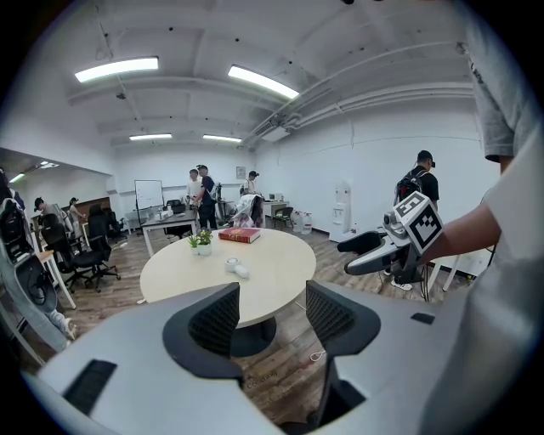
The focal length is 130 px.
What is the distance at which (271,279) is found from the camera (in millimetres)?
489

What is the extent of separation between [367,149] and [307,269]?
2820 mm

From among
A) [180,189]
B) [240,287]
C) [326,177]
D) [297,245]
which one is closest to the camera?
[240,287]

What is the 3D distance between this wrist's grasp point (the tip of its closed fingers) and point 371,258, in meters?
0.17

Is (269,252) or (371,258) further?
(269,252)

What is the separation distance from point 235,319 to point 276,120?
4.21 m

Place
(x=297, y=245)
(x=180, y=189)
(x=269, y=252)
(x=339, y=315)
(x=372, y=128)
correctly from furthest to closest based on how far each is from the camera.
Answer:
1. (x=180, y=189)
2. (x=372, y=128)
3. (x=297, y=245)
4. (x=269, y=252)
5. (x=339, y=315)

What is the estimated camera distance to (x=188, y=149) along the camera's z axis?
14.024ft

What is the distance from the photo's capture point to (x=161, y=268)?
20.32 inches

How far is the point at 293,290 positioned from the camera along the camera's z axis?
422mm

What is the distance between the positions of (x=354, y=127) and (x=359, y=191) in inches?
56.54

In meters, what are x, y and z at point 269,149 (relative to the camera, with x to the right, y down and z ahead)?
(-0.078, -2.765, 4.720)

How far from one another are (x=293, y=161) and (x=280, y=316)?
12.801 ft

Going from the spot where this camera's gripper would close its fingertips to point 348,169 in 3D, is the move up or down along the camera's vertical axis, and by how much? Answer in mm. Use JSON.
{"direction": "up", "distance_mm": 1124}

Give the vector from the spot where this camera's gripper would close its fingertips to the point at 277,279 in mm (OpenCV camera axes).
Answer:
(15, 194, 378)

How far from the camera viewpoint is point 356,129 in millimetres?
2132

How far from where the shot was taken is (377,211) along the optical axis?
2.03 meters

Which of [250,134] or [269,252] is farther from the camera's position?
[250,134]

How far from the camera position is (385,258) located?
0.16 meters

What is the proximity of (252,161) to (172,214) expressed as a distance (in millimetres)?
4557

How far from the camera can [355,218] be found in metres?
2.41

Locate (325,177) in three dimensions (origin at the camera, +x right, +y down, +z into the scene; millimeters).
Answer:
(1323, -1019, 2922)

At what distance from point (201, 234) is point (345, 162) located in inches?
118.87

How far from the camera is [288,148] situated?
3.89 meters

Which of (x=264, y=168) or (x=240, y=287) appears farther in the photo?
(x=264, y=168)

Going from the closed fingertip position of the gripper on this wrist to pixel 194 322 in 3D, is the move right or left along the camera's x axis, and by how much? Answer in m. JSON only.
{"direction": "left", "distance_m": 0.053}

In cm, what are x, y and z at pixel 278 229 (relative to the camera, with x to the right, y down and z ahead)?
(19.5, 33.5, 381.1)
